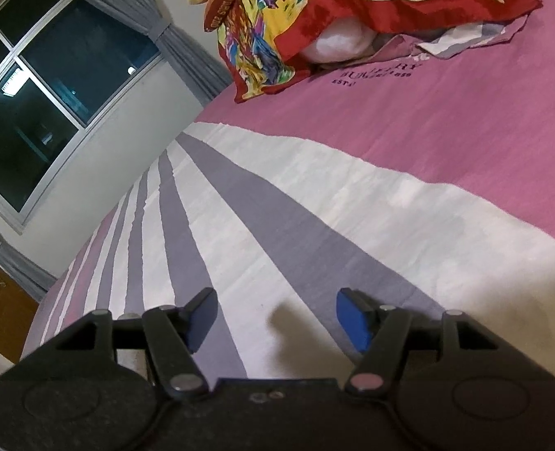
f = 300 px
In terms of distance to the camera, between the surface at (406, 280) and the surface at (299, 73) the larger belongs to the surface at (299, 73).
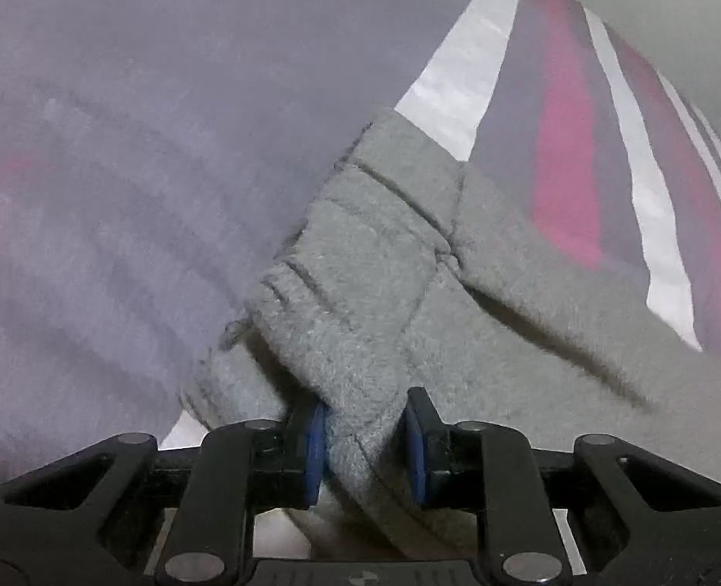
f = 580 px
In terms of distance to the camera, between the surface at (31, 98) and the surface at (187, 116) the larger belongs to the surface at (187, 116).
